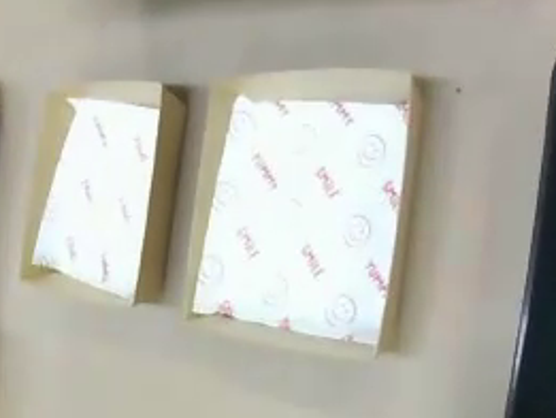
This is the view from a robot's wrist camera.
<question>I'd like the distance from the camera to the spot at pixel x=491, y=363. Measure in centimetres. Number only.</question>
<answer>35.8</answer>
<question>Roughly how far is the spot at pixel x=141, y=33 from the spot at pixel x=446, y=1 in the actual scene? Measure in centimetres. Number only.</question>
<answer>23.6</answer>
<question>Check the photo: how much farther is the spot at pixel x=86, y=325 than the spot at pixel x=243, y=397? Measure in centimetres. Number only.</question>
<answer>9.5</answer>
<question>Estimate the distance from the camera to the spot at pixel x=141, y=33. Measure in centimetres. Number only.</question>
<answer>54.4</answer>
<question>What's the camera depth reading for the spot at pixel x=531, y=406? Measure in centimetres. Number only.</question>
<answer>32.2</answer>
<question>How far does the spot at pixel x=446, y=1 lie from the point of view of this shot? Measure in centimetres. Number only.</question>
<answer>40.0</answer>
